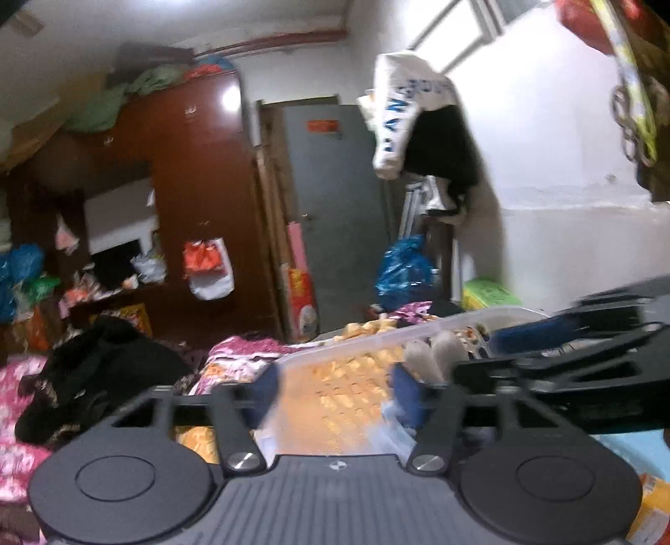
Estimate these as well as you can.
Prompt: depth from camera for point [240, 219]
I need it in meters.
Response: 2.19 m.

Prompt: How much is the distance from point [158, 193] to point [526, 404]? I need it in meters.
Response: 2.57 m.

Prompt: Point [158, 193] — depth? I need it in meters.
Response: 2.05 m.

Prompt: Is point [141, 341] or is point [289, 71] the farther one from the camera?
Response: Point [289, 71].

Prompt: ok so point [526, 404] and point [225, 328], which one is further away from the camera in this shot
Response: Point [225, 328].

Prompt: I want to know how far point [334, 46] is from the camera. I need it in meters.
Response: 2.40 m.

